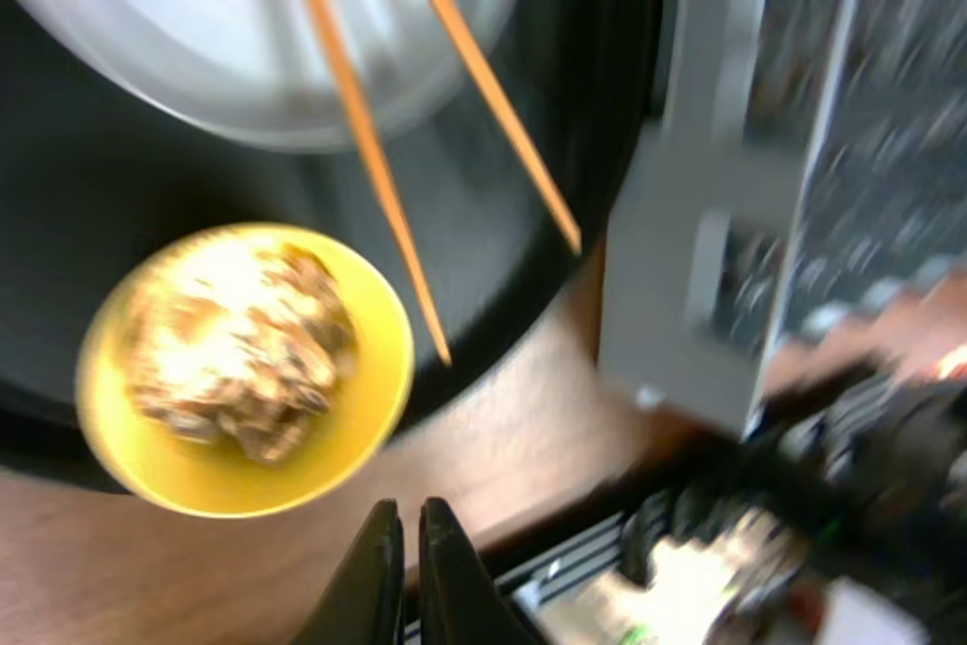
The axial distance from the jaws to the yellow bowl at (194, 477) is 11 cm.
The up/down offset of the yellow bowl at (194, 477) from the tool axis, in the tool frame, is 8 cm down.
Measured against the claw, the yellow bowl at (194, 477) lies left.
